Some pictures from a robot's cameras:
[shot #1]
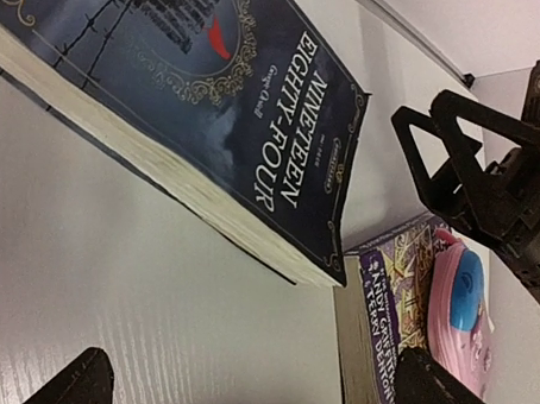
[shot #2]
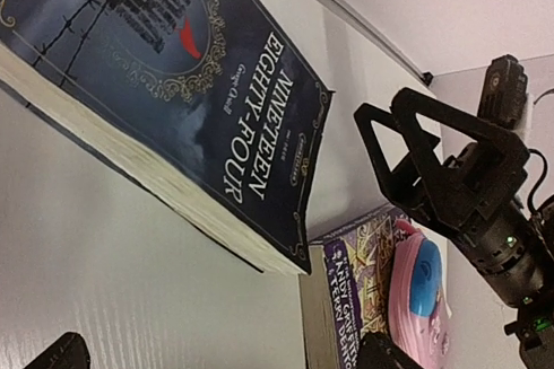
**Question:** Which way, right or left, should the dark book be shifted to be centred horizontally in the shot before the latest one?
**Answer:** Right

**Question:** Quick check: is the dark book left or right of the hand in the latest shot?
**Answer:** Left

